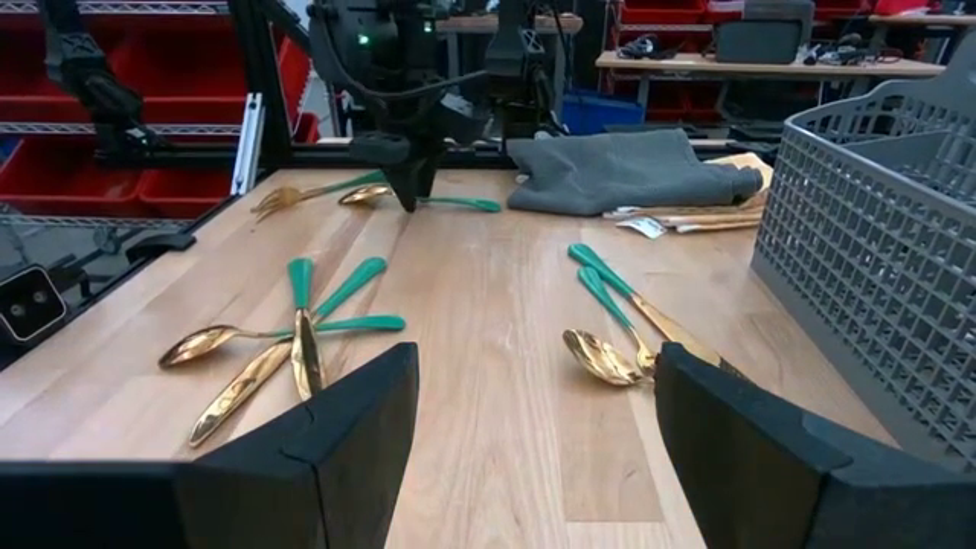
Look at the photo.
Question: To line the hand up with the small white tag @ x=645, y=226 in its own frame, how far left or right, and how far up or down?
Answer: Right by 154 millimetres / down by 78 millimetres.

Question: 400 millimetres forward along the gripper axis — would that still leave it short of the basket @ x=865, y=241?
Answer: Nope.

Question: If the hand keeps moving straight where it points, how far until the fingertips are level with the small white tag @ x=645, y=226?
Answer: 413 millimetres.

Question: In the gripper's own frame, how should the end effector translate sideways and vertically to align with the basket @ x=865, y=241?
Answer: Right by 220 millimetres / down by 29 millimetres.

